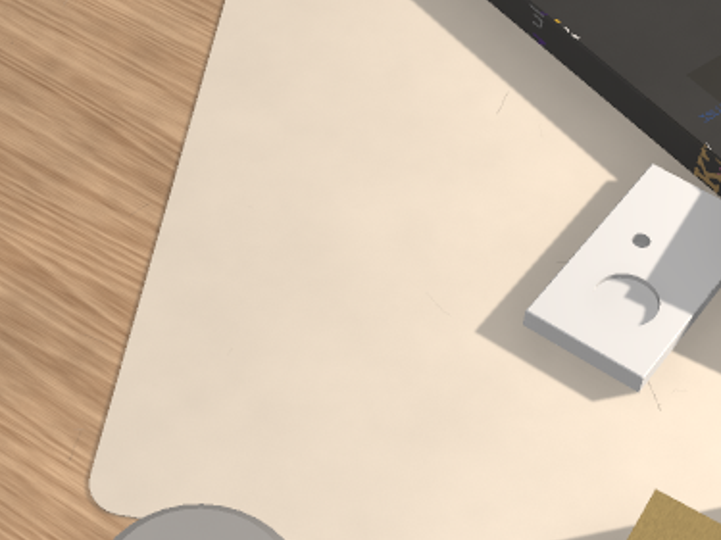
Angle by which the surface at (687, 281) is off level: 0°
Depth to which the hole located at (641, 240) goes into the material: 0.6 cm
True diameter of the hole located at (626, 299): 2.8 cm
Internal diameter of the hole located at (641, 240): 0.8 cm
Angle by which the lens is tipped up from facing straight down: 39°
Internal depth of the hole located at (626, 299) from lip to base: 0.3 cm
